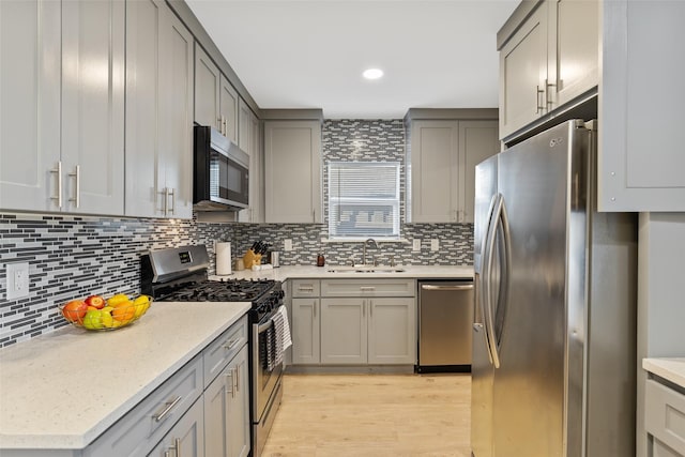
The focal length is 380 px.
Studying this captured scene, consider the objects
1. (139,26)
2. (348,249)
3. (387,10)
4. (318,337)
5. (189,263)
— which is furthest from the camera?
(348,249)

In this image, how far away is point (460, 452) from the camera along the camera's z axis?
7.49ft

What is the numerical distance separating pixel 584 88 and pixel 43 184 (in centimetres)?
181

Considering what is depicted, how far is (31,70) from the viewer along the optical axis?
1.01 metres

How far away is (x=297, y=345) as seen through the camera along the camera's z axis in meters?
3.46

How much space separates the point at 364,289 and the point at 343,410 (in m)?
1.05

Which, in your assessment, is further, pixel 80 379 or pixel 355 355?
pixel 355 355

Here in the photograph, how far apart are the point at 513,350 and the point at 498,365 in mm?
154

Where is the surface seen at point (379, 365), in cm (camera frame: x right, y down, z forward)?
(34, 127, 351)

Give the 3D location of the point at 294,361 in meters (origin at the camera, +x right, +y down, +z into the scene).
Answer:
(-0.43, 1.21, 3.46)

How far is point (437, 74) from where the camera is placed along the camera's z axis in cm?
287

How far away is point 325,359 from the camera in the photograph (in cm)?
347

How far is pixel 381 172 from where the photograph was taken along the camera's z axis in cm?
416

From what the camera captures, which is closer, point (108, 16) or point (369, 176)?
point (108, 16)

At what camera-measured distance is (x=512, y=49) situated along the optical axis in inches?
82.0

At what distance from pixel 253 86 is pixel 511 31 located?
77.2 inches

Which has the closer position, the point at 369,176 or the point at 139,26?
the point at 139,26

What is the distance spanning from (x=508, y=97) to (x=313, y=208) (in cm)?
217

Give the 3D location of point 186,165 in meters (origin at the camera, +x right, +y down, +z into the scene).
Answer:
(-0.84, -0.34, 2.06)

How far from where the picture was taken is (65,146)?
113 cm

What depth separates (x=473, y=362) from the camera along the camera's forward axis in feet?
7.02

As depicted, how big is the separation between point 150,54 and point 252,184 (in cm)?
183

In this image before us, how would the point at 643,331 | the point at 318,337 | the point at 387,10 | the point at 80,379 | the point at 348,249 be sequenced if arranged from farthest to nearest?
the point at 348,249, the point at 318,337, the point at 387,10, the point at 643,331, the point at 80,379
